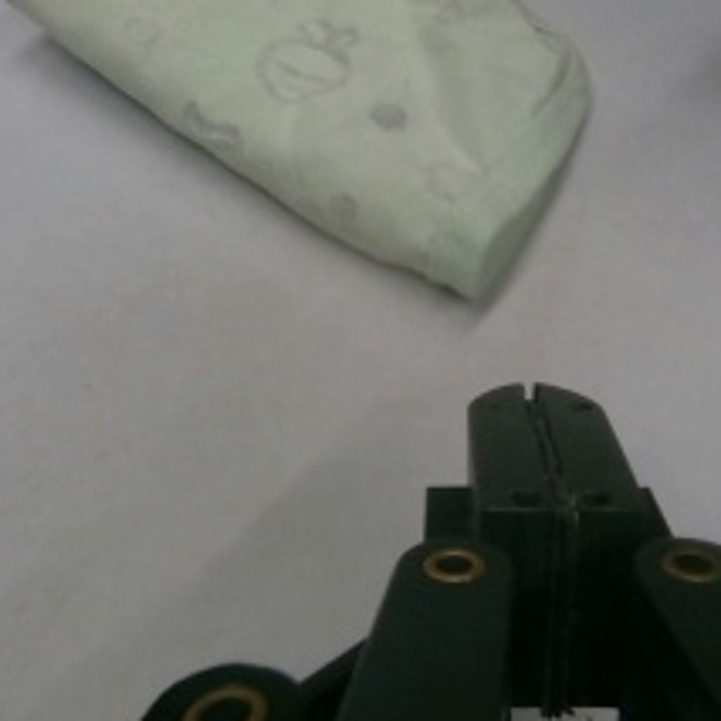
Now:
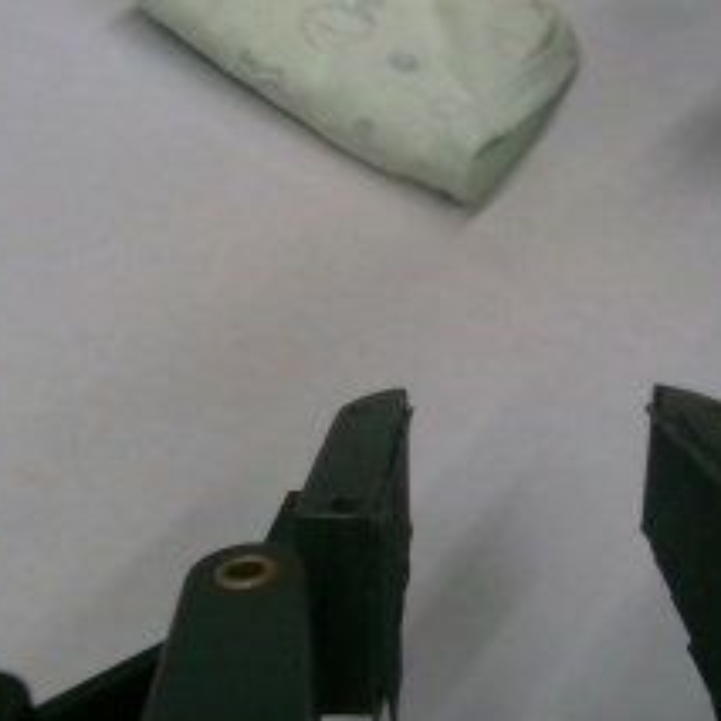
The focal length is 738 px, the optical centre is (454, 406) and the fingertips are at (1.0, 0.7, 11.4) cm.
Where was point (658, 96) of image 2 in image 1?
[687, 144]
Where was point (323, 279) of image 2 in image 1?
[305, 410]
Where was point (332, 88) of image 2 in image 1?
[302, 155]
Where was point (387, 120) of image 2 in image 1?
[373, 197]
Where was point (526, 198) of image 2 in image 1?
[544, 287]
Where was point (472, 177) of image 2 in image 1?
[483, 272]
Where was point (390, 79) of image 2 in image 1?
[374, 141]
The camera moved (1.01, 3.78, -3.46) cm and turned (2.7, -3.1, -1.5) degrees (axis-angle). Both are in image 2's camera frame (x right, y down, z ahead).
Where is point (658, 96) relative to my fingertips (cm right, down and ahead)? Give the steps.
Match in image 1: (687, 144)
Lens distortion: small
Without the rotation = (687, 144) rotated by (-2.7, 3.1, 1.5) degrees = (734, 185)
Shift in y = 185 - 96 = 89 px
Pixels from centre = 185 - 406 = -221 px
Depth = (focal length · move down - pixels from centre · move ahead) / shift = (738 · 3.78 - (-221) · (-3.46)) / 89 = (2789.64 - 764.66) / 89 = 2024.98 / 89 = 22.8 cm
Right of the camera = (x - centre x) · depth / focal length = (658 - 454) · 22.8 / 738 = 6.3 cm
Down from the camera = (y - centre y) · depth / focal length = (96 - 406) · 22.8 / 738 = -9.6 cm
Offset = (right, down, depth) - fingertips = (6.3, -9.6, 22.8) - (1.0, 0.7, 11.4) = (5.3, -10.3, 11.4) cm
Between the fingers? no
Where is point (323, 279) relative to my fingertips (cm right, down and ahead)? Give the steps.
Match in image 1: (305, 410)
Lens distortion: small
Without the rotation = (305, 410) rotated by (-2.7, 3.1, 1.5) degrees = (345, 441)
Shift in y = 441 - 279 = 162 px
Pixels from centre = 441 - 406 = 35 px
Depth = (focal length · move down - pixels from centre · move ahead) / shift = (738 · 3.78 - 35 · (-3.46)) / 162 = (2789.64 - (-121.1)) / 162 = 2910.74 / 162 = 18.0 cm
Right of the camera = (x - centre x) · depth / focal length = (323 - 454) · 18.0 / 738 = -3.2 cm
Down from the camera = (y - centre y) · depth / focal length = (279 - 406) · 18.0 / 738 = -3.1 cm
Offset = (right, down, depth) - fingertips = (-3.2, -3.1, 18.0) - (1.0, 0.7, 11.4) = (-4.2, -3.8, 6.6) cm
Between the fingers? no
